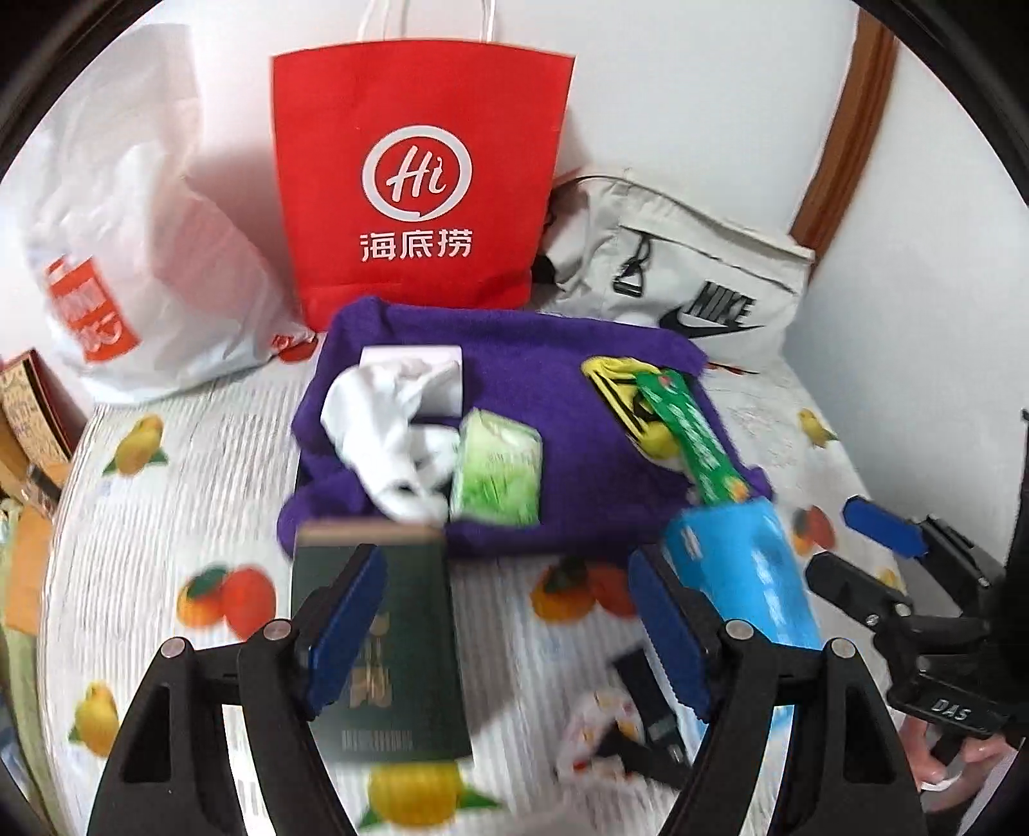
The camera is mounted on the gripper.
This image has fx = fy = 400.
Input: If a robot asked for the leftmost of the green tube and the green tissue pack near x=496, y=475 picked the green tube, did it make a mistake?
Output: Yes
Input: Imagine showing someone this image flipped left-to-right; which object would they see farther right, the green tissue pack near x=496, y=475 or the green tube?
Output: The green tissue pack
